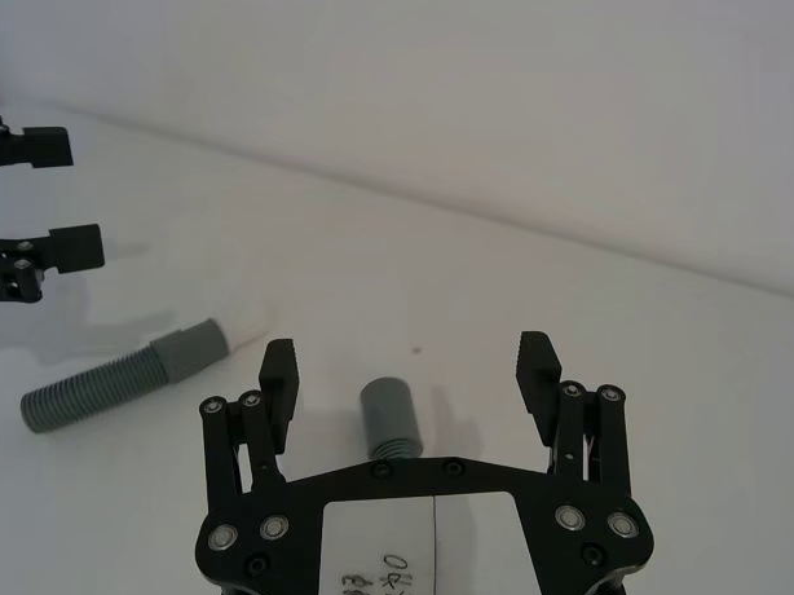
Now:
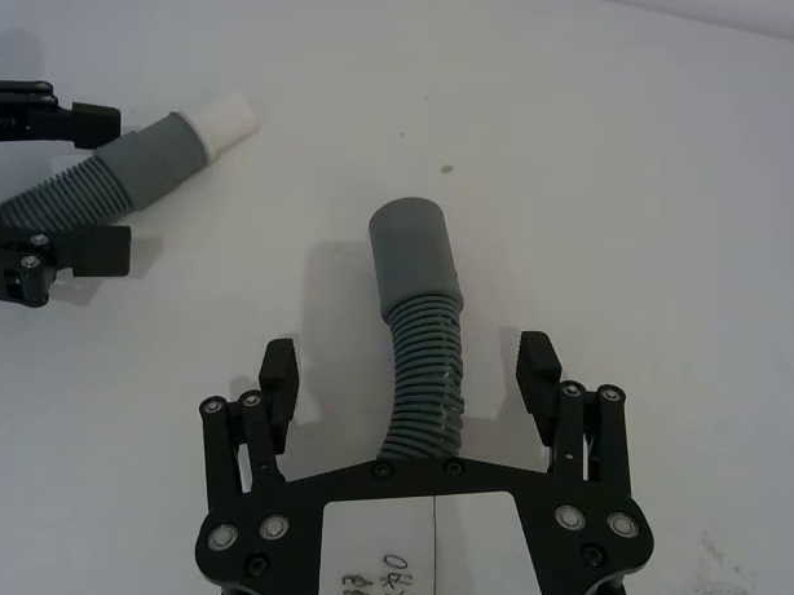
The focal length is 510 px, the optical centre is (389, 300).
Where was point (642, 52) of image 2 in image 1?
[534, 290]
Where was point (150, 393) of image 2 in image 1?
[198, 523]
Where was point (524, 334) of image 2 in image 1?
on the gripper
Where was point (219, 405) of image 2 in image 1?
on the gripper
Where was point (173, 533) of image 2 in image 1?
out of view
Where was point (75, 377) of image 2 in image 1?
[144, 511]
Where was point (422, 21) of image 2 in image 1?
[390, 266]
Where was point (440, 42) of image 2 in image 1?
[402, 280]
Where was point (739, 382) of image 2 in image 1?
hidden
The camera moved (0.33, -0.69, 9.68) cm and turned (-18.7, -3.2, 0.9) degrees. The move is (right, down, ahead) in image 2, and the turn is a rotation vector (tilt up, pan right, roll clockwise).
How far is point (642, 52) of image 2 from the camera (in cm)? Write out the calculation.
In image 1: (534, 290)
Lens distortion: small
Without the rotation = (534, 290) rotated by (18.7, 3.2, -0.9) degrees = (574, 111)
Disparity in x = 574 - 642 = -68 px
Pixels from centre = 574 - 389 = 185 px
Depth = (focal length * move right - pixels from centre * move ahead) / disparity = (510 * 0.33 - 185 * 9.68) / (-68) = (168.3 - 1790.8) / (-68) = -1622.5 / (-68) = 23.9 cm
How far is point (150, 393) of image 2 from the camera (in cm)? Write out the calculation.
In image 1: (198, 523)
Lens distortion: small
Without the rotation = (198, 523) rotated by (18.7, 3.2, -0.9) degrees = (246, 344)
Disparity in x = 246 - 150 = 96 px
Pixels from centre = 246 - 389 = -143 px
Depth = (focal length * move right - pixels from centre * move ahead) / disparity = (510 * 0.33 - (-143) * 9.68) / 96 = (168.3 - (-1384.24)) / 96 = 1552.54 / 96 = 16.2 cm
